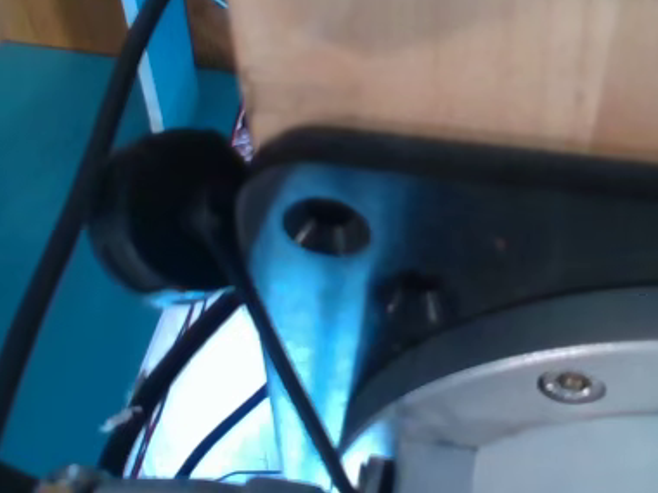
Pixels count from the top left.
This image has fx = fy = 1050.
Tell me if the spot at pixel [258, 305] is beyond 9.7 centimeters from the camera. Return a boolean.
true
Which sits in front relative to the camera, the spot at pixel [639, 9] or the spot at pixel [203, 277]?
the spot at pixel [639, 9]
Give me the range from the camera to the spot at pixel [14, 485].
roughly 16.3 centimeters
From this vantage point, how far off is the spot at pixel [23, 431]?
roughly 105.9 centimeters
